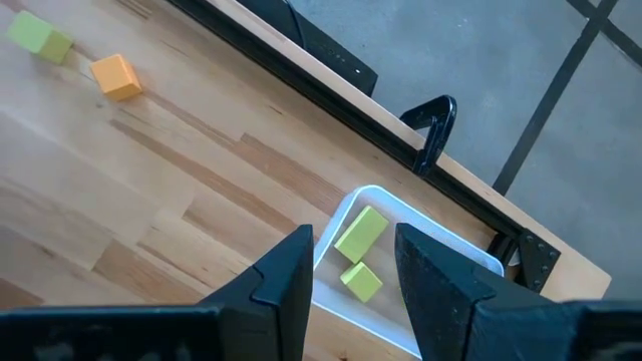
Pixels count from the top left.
side shift to align with the light green block @ (x=362, y=234): Right by 2.9 cm
distance from fingertips to the orange cube: 31.5 cm
the matte light-green brick @ (x=32, y=33) depth along approach from the fingertips: 22.4 cm
gripper centering move for the matte light-green brick @ (x=32, y=33): Left by 27.7 cm and up by 7.8 cm
the light green block @ (x=362, y=234) depth: 36.7 cm
